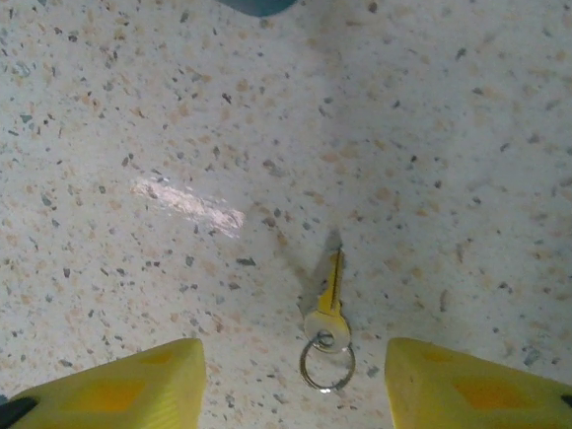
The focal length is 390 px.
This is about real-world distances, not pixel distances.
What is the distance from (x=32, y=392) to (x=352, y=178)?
3.12 inches

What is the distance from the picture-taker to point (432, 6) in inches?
3.26

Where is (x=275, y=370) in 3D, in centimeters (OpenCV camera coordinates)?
(-0.3, 4.8, 11.9)

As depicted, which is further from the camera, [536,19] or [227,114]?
[227,114]

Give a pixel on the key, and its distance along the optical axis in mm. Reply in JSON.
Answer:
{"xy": [328, 304], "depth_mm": 106}

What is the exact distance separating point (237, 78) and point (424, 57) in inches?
1.77

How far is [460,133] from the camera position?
8.8cm

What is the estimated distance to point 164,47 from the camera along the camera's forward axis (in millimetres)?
100

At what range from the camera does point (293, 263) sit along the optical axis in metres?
0.11

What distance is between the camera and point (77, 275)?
0.13 metres

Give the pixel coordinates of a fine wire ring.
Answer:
[326, 366]

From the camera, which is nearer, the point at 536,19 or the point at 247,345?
the point at 536,19

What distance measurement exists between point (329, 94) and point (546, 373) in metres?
0.09

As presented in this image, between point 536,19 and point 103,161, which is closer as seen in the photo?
point 536,19

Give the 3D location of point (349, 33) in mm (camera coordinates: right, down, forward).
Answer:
(15, -42, 88)

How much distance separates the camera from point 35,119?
0.380 ft

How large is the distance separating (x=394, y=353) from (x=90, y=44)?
4.39 inches

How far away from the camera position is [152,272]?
0.12 meters

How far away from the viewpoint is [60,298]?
5.26 inches
